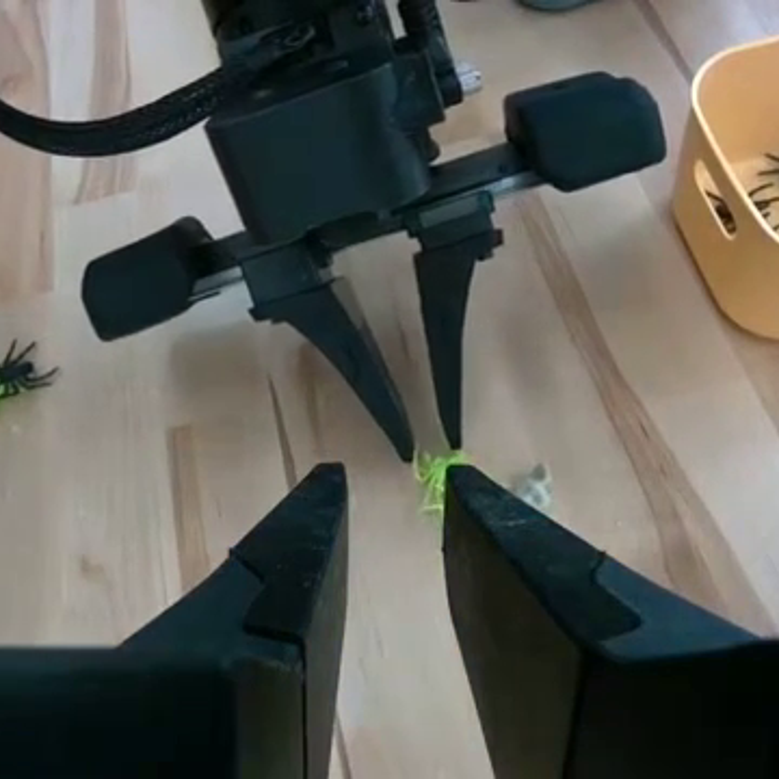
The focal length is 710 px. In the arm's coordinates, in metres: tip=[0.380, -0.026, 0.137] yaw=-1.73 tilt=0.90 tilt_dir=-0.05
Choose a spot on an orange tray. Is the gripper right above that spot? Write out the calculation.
Orange tray: at (758, 269)
Going straight down, the gripper lands at: (433, 655)
Gap right in the image: about 0.117 m
Gap up in the image: about 0.112 m
Image right, in the arm's axes = (cos(yaw), sin(yaw)) = (cos(-1.73), sin(-1.73)) = (-0.159, -0.987)
Image up, in the arm's axes = (-sin(yaw), cos(yaw)) = (0.987, -0.159)
Move = gap right * image right + gap up * image up = 0.117 * (-0.159, -0.987) + 0.112 * (0.987, -0.159) = (0.092, -0.133) m
Target = tip + move = (0.380, -0.026) + (0.092, -0.133) = (0.472, -0.159) m
Length of the move = sqrt(0.092^2 + (-0.133)^2) = 0.162 m
Lined up (within 0.02 m)? 0.162 >= 0.02, so no
